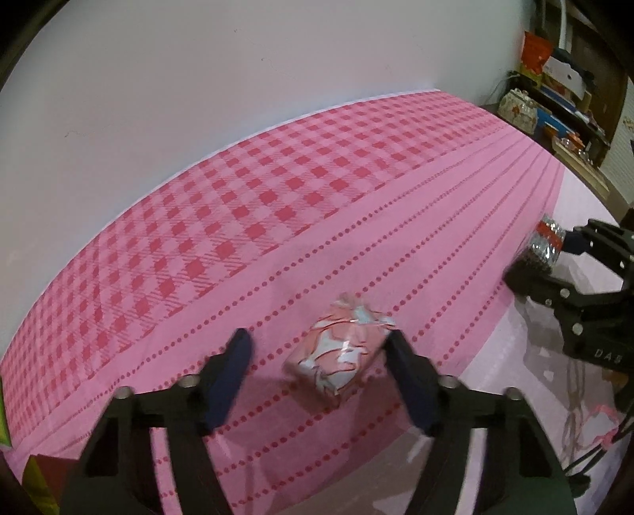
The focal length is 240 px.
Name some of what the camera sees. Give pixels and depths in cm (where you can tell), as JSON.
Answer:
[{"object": "cluttered shelf", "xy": [555, 90]}, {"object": "pink checked tablecloth", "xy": [277, 206], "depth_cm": 16.4}]

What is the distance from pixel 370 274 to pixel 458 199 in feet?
0.321

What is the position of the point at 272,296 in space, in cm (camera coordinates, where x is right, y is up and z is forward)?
(-2.4, -1.5, 12.9)

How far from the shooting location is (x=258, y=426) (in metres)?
0.094

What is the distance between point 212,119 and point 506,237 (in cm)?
29.4

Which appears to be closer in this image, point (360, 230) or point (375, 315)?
point (375, 315)

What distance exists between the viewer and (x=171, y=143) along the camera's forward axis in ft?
0.648

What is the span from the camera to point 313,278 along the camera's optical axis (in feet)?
0.435

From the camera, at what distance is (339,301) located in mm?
106

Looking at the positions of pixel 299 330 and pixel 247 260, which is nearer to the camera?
pixel 299 330

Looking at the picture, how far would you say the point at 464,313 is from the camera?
11.3 centimetres

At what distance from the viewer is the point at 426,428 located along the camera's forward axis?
60 millimetres

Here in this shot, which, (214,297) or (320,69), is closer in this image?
(214,297)

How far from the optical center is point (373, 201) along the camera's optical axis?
15.9 centimetres

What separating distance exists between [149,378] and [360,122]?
29.0 centimetres

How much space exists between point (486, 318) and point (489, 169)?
155 millimetres

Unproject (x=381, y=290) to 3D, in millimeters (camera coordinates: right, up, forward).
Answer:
(34, -12, 125)

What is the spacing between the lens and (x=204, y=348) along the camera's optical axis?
4.57 inches
